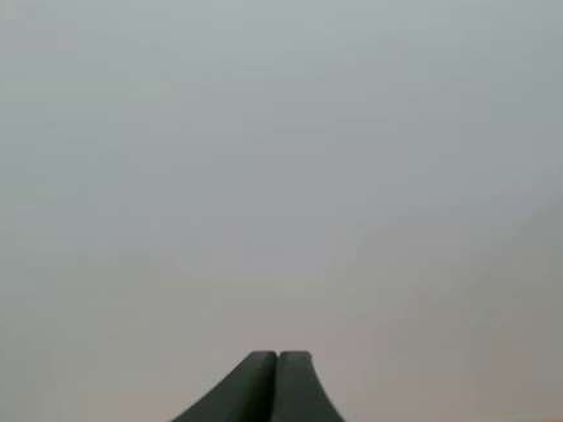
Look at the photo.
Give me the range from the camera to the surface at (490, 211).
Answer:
Approximately 38.6cm.
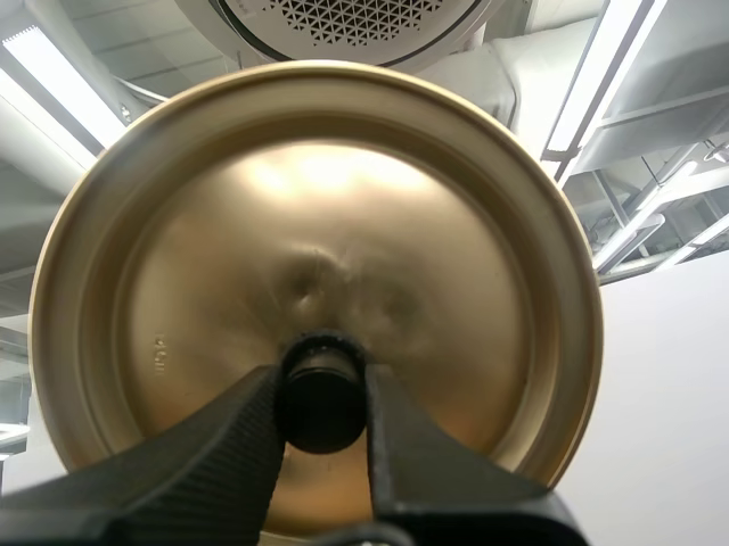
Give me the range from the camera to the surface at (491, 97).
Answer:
Approximately 216.5cm.
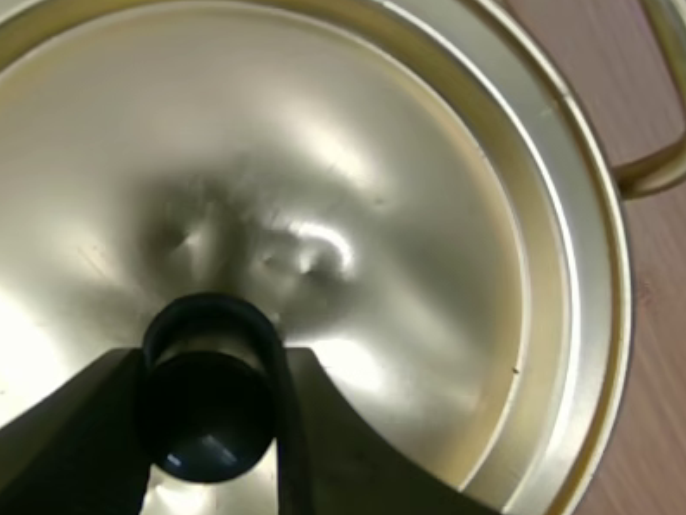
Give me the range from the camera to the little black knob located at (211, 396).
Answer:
Approximately 11.1cm.
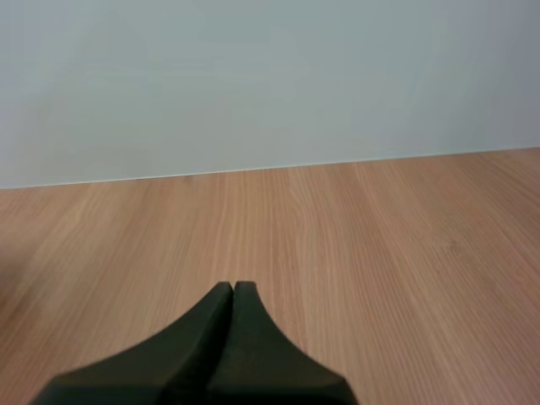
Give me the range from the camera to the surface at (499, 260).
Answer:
Approximately 27.9cm.
